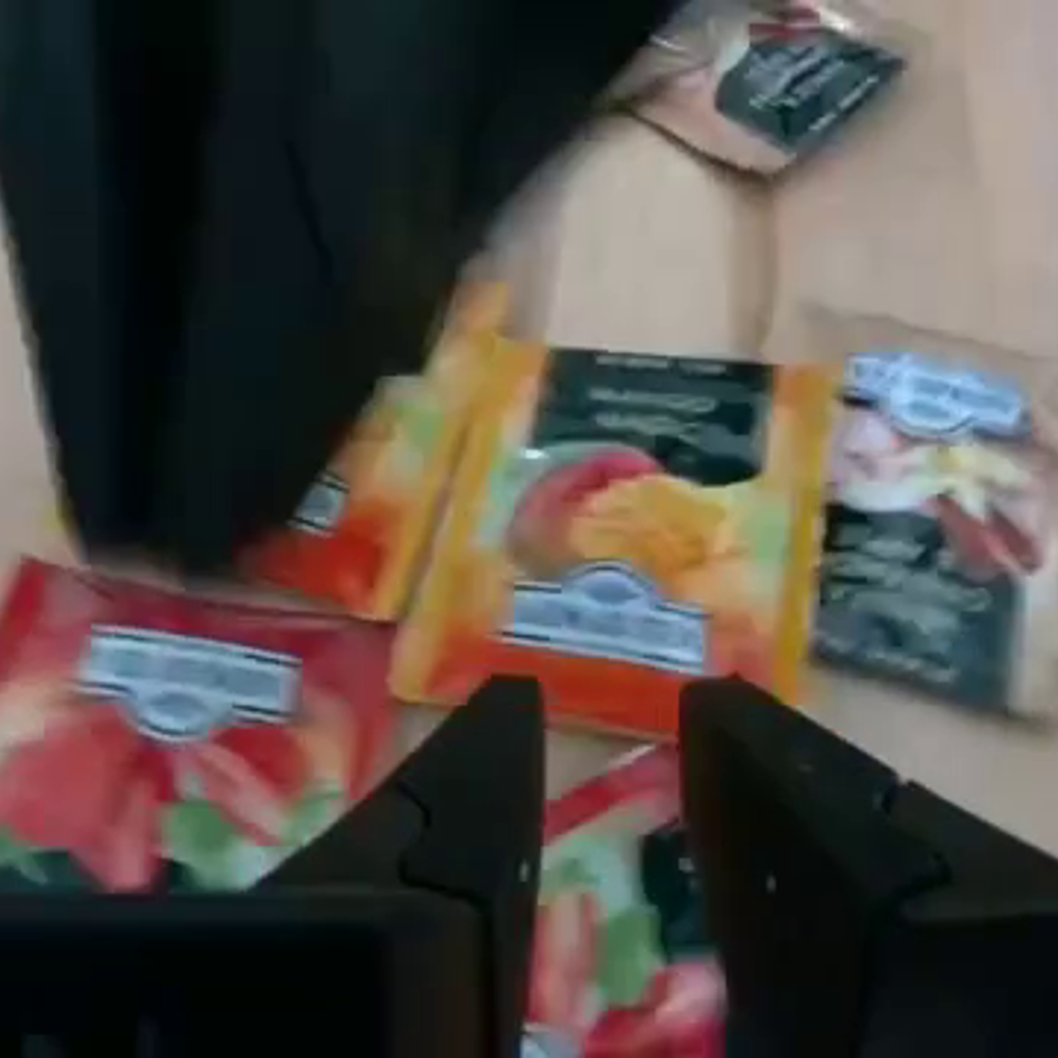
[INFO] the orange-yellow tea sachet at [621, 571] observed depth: 16.2 cm
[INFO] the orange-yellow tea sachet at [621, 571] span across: 6.4 cm
